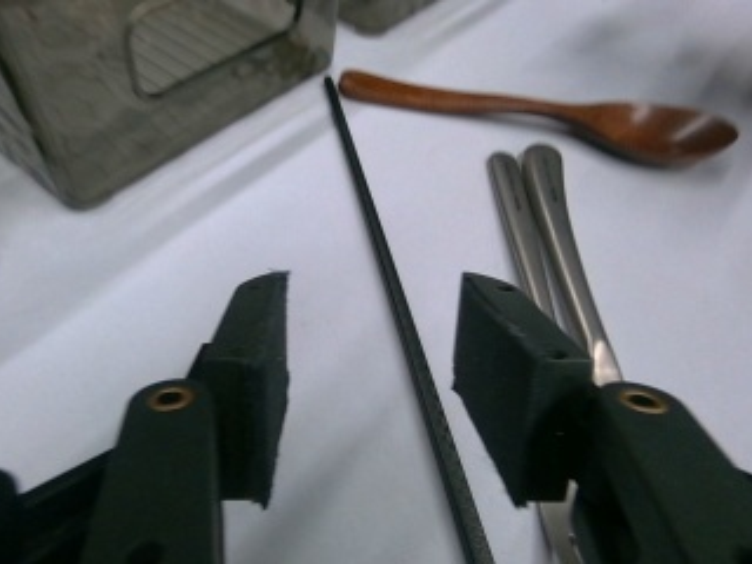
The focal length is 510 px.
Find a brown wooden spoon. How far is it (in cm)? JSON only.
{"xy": [666, 135], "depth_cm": 22.9}
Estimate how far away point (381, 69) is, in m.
0.26
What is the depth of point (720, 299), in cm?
19.2
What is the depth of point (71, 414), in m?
0.14
